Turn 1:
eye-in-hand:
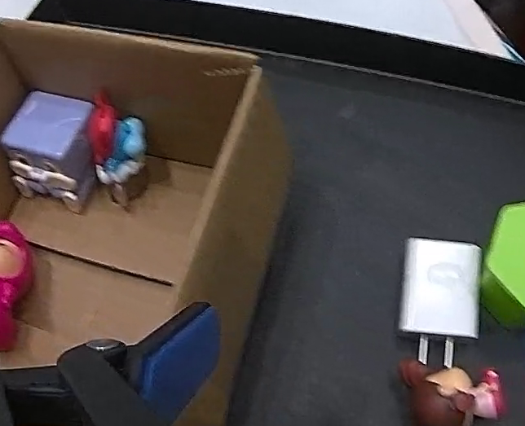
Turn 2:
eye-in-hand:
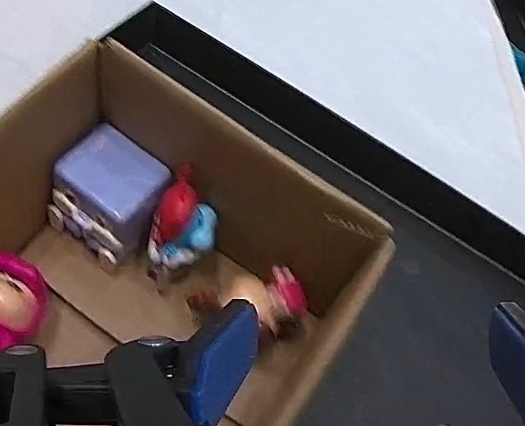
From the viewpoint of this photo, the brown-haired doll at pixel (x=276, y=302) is 28.1cm away.
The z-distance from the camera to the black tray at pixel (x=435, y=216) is 35.1cm.
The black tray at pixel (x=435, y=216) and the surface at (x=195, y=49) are 18.2cm apart.
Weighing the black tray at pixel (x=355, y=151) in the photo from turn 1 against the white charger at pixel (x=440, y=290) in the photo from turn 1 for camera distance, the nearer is the white charger.
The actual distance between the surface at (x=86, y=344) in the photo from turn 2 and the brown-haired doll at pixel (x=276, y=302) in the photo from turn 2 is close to 9.7cm.
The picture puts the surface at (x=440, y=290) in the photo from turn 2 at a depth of 33.8cm.
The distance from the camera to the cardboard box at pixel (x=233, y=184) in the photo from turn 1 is 23.9cm.
